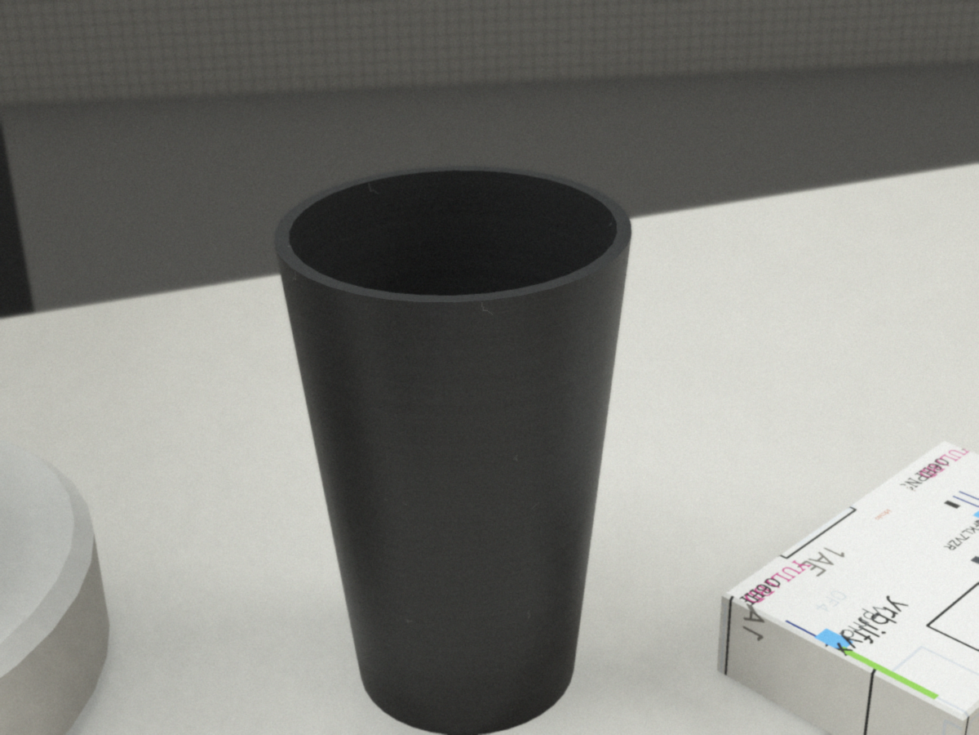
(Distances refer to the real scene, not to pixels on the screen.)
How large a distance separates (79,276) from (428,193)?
262.5cm

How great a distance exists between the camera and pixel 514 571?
1.027ft

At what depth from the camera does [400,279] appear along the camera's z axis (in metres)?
0.343

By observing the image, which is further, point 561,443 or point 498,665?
point 498,665

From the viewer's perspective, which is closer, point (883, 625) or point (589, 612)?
point (883, 625)

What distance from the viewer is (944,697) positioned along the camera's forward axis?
1.018 ft

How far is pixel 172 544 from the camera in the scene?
406mm

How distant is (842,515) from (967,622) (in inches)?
1.86

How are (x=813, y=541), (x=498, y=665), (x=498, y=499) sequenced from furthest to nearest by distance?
(x=813, y=541), (x=498, y=665), (x=498, y=499)

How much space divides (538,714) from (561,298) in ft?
0.359

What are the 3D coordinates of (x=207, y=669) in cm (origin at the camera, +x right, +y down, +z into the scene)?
(-6.7, 7.2, 35.9)

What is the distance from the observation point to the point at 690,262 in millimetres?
568

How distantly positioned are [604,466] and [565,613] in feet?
0.361

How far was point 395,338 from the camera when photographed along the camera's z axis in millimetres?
281

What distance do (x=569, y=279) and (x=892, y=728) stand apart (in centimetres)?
12.3

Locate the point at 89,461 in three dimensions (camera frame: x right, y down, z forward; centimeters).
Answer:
(-11.9, 2.8, 44.6)

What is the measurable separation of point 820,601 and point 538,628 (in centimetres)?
6.6

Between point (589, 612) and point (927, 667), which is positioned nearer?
point (927, 667)

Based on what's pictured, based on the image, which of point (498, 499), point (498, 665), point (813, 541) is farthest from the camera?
point (813, 541)

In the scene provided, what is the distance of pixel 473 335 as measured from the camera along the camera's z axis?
27.9 centimetres

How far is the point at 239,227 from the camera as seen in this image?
3.050 metres

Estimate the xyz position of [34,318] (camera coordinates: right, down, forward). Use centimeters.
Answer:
(-16.2, -1.8, 53.5)

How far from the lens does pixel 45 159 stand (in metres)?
3.438
